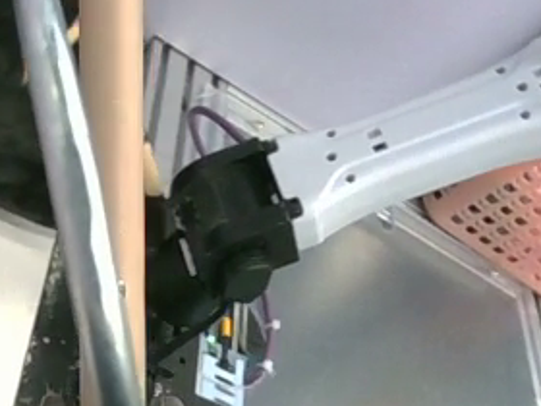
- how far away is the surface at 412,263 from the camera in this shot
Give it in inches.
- 36.0in
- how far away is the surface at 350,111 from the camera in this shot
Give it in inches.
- 35.6in
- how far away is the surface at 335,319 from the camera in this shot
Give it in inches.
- 30.3in
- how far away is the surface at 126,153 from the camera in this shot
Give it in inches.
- 5.0in
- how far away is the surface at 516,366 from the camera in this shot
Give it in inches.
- 36.7in
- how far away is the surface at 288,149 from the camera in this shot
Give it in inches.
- 21.3in
